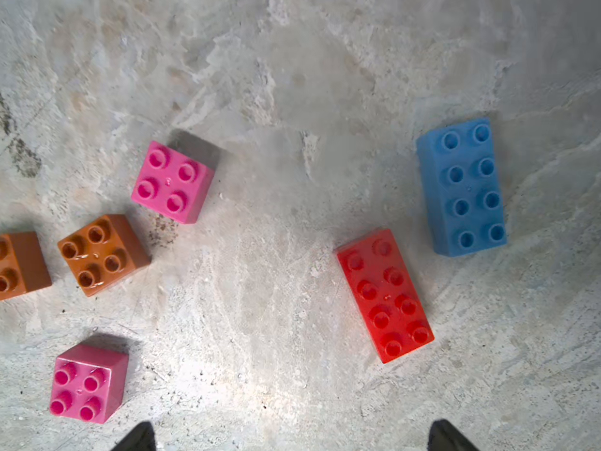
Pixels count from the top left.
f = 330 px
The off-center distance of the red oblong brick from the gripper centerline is 5.1 cm right.
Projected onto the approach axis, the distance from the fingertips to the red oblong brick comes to 8.6 cm.
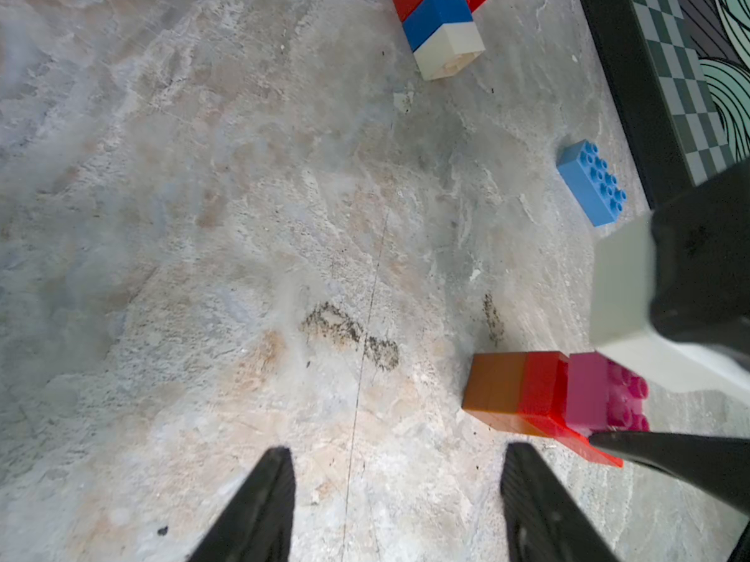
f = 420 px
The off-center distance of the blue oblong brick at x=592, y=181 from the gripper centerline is 16.0 cm right.
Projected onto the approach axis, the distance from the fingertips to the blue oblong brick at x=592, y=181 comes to 25.9 cm.
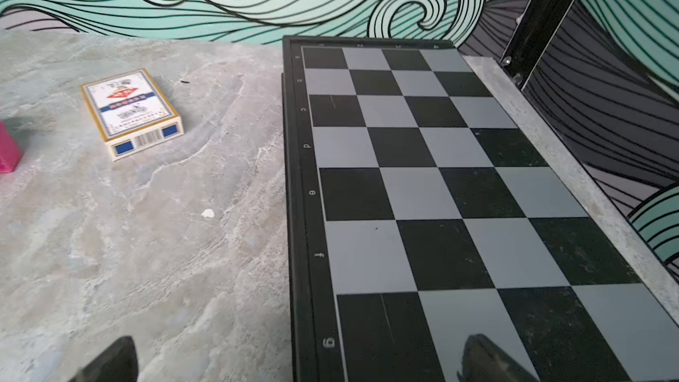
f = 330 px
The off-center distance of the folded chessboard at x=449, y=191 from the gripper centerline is 9.4 cm right.
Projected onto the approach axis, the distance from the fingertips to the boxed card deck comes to 18.9 cm.
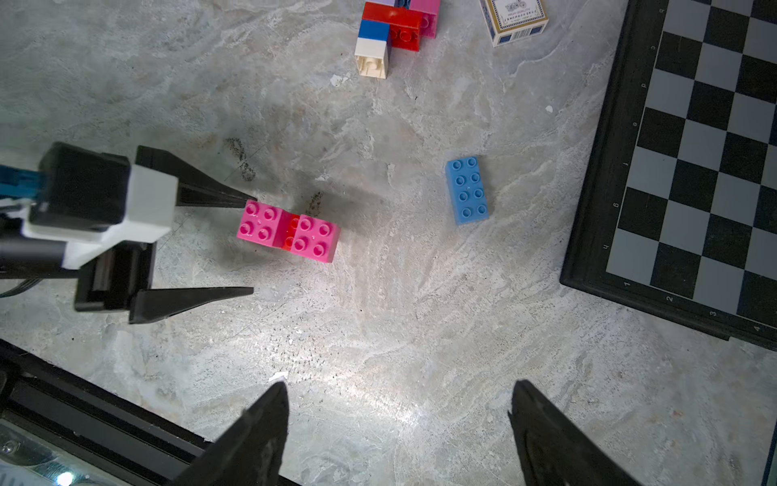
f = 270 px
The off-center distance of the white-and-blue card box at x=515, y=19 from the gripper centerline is 12.9 cm right.
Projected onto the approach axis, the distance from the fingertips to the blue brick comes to 21.0 cm.
